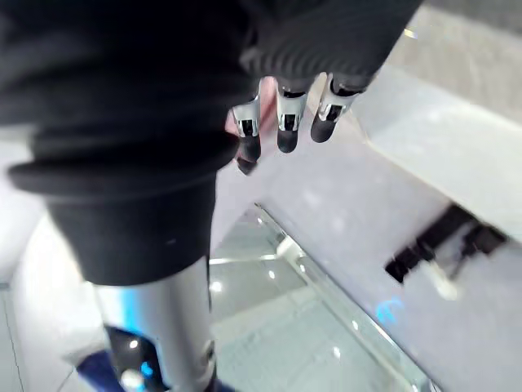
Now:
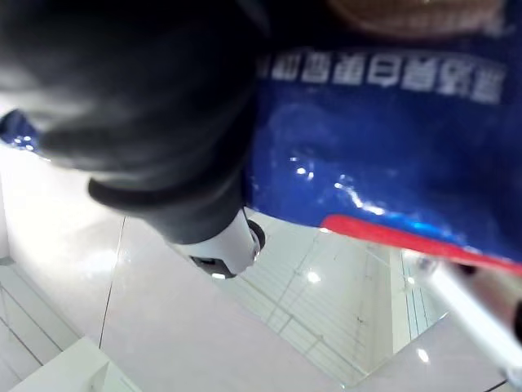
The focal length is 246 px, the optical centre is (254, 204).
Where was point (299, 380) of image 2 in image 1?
out of view
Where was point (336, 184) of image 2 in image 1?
out of view
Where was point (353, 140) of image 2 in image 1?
out of view
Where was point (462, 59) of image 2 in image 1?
out of view
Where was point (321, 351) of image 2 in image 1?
out of view
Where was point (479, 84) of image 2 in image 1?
out of view
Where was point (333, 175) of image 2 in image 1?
out of view
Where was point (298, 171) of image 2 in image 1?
out of view
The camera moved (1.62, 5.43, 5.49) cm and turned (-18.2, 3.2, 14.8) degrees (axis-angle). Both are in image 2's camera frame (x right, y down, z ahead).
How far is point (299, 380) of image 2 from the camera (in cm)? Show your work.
In image 1: out of view, so can't triangulate
Estimated depth ≈ 63.7 cm
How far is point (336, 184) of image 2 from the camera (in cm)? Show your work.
In image 1: out of view, so can't triangulate
Estimated depth ≈ 7.0 cm
